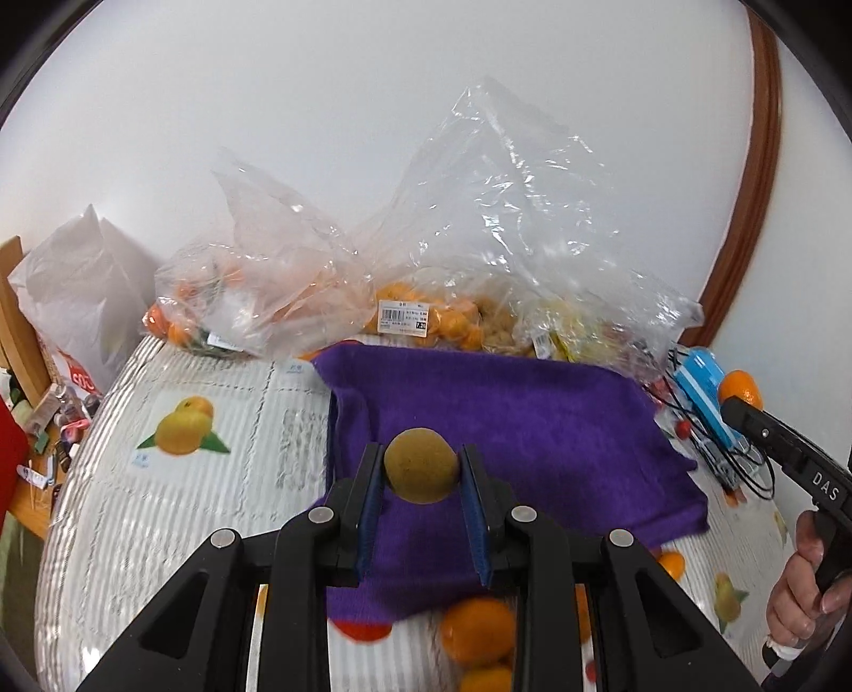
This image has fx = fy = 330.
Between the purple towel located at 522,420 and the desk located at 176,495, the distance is 30.6 cm.
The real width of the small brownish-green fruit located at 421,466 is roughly 2.5 cm.
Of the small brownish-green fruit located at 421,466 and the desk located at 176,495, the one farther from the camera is the desk.
